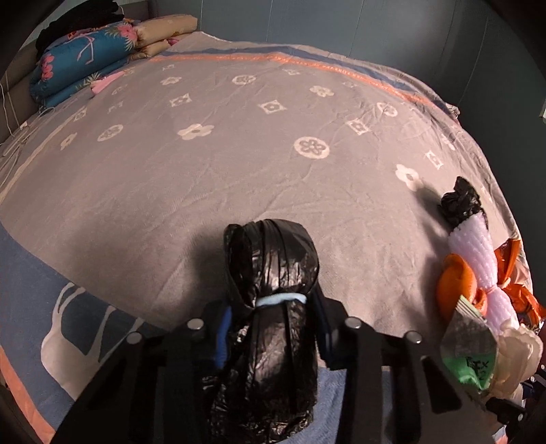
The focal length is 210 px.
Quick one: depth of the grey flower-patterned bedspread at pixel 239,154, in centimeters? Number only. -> 21.1
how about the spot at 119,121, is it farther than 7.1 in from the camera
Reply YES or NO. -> YES
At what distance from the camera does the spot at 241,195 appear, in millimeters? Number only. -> 178
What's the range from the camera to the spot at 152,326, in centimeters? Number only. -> 10.5
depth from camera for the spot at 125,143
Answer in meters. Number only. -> 0.214
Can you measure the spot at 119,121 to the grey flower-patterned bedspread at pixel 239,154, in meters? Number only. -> 0.253
